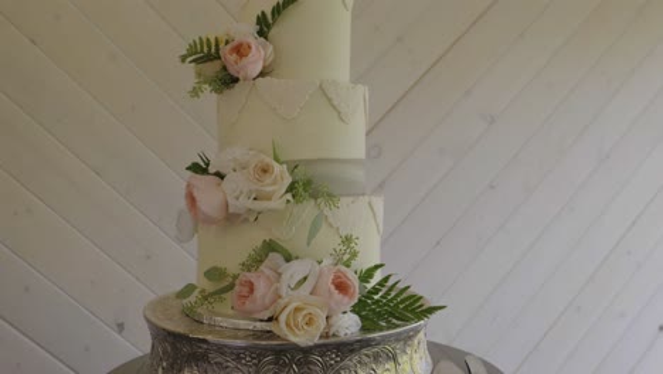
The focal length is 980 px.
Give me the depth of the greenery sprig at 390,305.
around 1.31 meters
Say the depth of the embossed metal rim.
around 1.22 meters
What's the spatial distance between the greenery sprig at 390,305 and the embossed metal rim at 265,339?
around 0.19 meters
